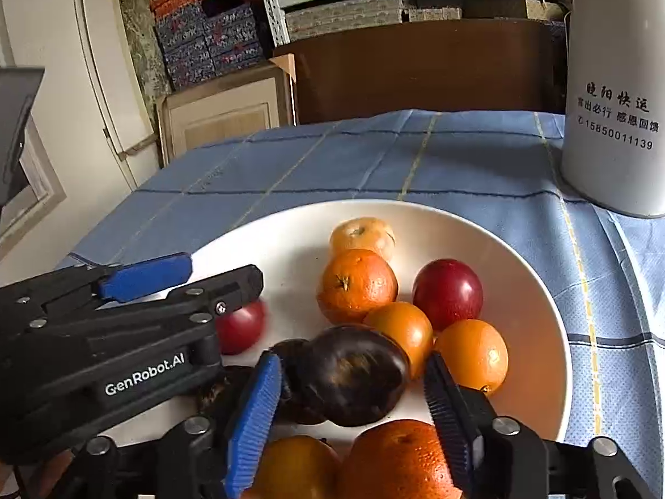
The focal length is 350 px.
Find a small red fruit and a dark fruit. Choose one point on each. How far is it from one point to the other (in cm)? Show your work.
Small red fruit: at (238, 330), depth ≈ 18.5 cm
Dark fruit: at (352, 371), depth ≈ 12.5 cm
Difference in the image plane ≈ 6.3 cm
Depth difference = 18.5 − 12.5 = 6.0 cm
Distance = √(difference in the image plane² + depth difference²) = √(6.3² + 6.0²) = 8.7 cm
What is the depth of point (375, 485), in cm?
10.0
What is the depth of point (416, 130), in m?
0.46
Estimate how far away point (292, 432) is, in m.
0.16
